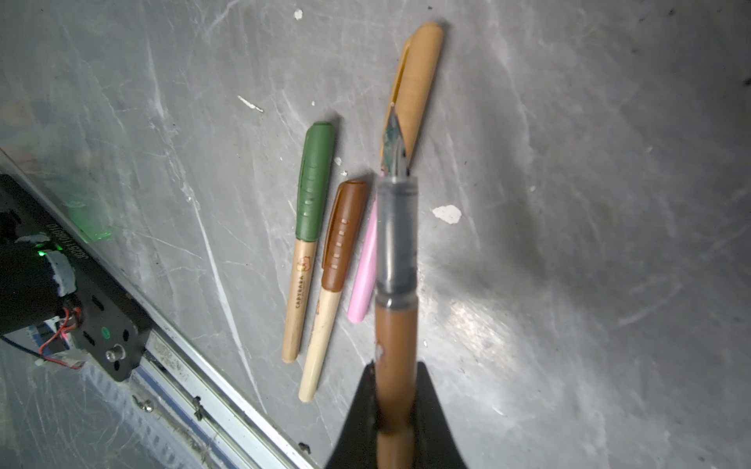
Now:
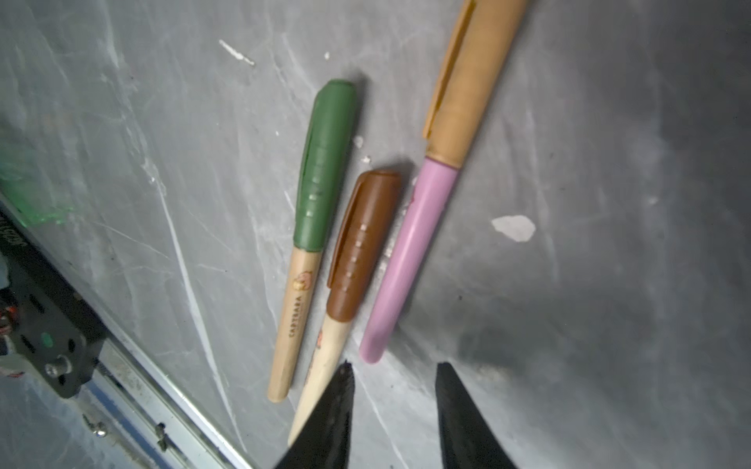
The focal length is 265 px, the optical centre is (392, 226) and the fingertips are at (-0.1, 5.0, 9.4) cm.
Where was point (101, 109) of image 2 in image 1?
[150, 149]
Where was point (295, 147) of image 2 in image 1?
[294, 168]
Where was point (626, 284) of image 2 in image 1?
[523, 247]
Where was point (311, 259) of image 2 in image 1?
[309, 247]
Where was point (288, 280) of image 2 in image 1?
[293, 265]
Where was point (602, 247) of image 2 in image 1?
[506, 223]
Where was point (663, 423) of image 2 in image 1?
[563, 347]
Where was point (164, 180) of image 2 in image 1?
[198, 198]
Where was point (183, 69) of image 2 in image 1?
[212, 117]
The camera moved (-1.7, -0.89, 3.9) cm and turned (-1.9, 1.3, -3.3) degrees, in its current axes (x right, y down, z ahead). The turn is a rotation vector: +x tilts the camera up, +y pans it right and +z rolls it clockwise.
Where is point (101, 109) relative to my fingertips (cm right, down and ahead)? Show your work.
In image 1: (150, 149)
Lens distortion: small
With the camera's turn undone = (150, 149) rotated by (1.9, -1.3, 3.3) degrees = (141, 123)
Parallax in x = 141 - 101 = 40 px
Pixels from centre = 141 - 392 = -251 px
Depth = (focal length · move right - pixels from centre · move ahead) / parallax = (265 · (-1.7) - (-251) · 3.9) / 40 = (-450.5 - (-978.9)) / 40 = 528.4 / 40 = 13.2 cm
Right of the camera ≈ -14.6 cm
Down from the camera ≈ -5.5 cm
Offset = (right, down, depth) - fingertips = (-14.6, -5.5, 13.2) - (-0.1, 5.0, 9.4) = (-14.5, -10.5, 3.8) cm
Would the fingertips close on that exact spot? no
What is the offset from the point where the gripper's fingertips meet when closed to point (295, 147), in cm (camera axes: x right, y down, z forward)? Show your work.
In image 1: (294, 168)
Lens distortion: small
With the camera's turn undone = (294, 168) rotated by (1.9, -1.3, 3.3) degrees = (290, 152)
Parallax in x = 290 - 295 = -5 px, too small to triangulate
Depth ≈ 10.7 cm
Right of the camera ≈ -4.0 cm
Down from the camera ≈ -3.0 cm
Offset = (right, down, depth) - fingertips = (-4.0, -3.0, 10.7) - (-0.1, 5.0, 9.4) = (-3.9, -8.0, 1.3) cm
Would the fingertips close on that exact spot? no
